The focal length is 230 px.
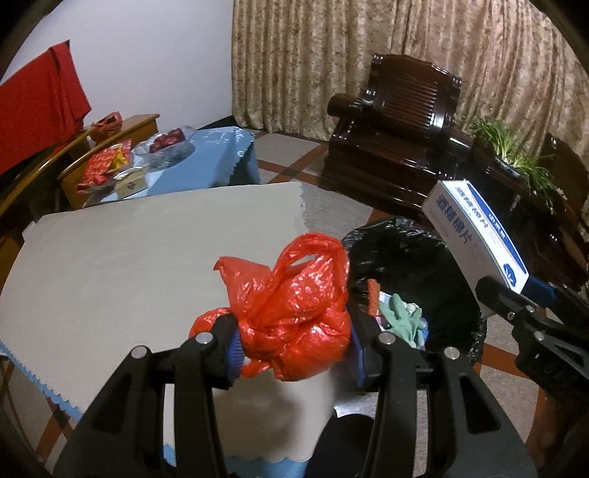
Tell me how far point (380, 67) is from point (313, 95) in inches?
30.16

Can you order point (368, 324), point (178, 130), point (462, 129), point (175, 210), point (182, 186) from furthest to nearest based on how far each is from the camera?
point (462, 129)
point (178, 130)
point (182, 186)
point (175, 210)
point (368, 324)

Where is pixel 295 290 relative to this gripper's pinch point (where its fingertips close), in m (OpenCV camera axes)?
(0.000, -0.014, -0.036)

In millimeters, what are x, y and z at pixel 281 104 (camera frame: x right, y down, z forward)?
(-152, -1412, 2018)

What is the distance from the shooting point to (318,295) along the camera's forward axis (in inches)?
3.73

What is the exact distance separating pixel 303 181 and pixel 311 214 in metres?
0.370

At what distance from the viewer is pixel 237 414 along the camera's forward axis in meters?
0.240

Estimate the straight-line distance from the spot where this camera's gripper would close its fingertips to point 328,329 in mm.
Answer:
45

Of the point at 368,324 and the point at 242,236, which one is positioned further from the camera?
the point at 242,236

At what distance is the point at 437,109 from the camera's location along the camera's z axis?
47.49 inches

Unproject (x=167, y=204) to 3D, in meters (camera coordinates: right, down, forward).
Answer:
(-0.358, -0.104, 0.552)

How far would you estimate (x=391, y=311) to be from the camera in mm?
445

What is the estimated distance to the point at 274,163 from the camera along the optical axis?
1.730 metres

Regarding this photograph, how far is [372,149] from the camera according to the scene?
1.161m

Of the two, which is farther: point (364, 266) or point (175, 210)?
point (175, 210)

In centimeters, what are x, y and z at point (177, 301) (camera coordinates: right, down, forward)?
(-21.5, 10.8, 36.0)

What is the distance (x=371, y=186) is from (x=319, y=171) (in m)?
0.508

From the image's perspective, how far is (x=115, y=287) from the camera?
36.5 centimetres

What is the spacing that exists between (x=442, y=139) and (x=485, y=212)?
1.314 m

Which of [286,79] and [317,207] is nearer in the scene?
[317,207]

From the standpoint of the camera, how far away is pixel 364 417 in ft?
0.823

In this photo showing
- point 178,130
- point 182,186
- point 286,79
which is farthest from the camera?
point 286,79

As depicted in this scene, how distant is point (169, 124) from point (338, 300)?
7.510 ft

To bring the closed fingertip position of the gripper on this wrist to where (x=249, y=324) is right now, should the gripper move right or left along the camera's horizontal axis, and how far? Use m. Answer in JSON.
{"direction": "left", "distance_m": 0.020}

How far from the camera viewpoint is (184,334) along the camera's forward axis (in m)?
0.319

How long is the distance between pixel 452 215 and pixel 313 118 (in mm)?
2224

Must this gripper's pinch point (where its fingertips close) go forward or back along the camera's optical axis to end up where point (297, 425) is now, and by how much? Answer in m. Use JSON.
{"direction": "forward", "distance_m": 0.102}
